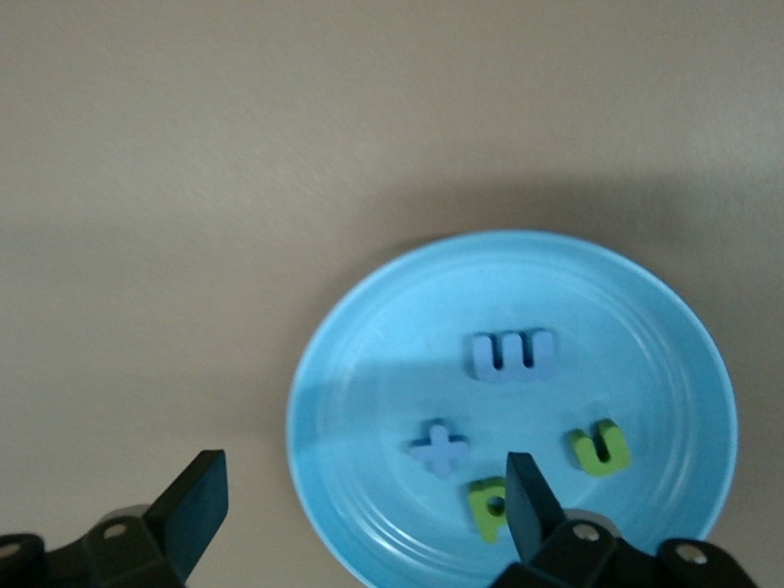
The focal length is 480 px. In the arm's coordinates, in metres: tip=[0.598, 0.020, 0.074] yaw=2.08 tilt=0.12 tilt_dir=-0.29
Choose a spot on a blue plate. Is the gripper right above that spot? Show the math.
Blue plate: pixel (387, 370)
Spot straight below the gripper: (388, 397)
Gap right in the picture ≈ 0.001 m
Gap up in the picture ≈ 0.014 m
Picture right, in the arm's axes = (cos(yaw), sin(yaw)) = (cos(2.08), sin(2.08)) = (-0.487, 0.873)
Picture up, in the arm's axes = (-sin(yaw), cos(yaw)) = (-0.873, -0.487)
Move = gap right × picture right + gap up × picture up = 0.001 × (-0.487, 0.873) + 0.014 × (-0.873, -0.487) = (-0.013, -0.006) m
Target = tip + move = (0.598, 0.020) + (-0.013, -0.006) = (0.585, 0.014) m
Length of the move = √((-0.013)² + (-0.006)²) = 0.014 m
Lined up (within 0.02 m)? 0.014 < 0.02, so yes
